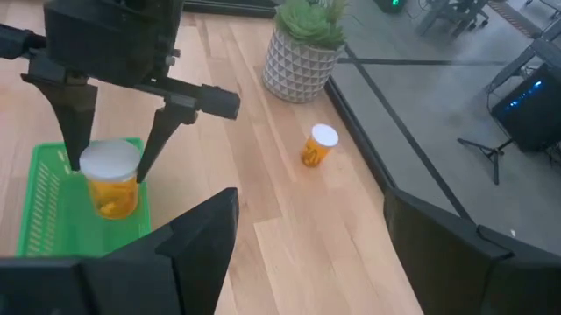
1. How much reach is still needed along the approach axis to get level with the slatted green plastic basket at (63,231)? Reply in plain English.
The slatted green plastic basket: 0.18 m.
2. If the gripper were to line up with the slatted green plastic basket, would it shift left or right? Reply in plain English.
Hmm, left.
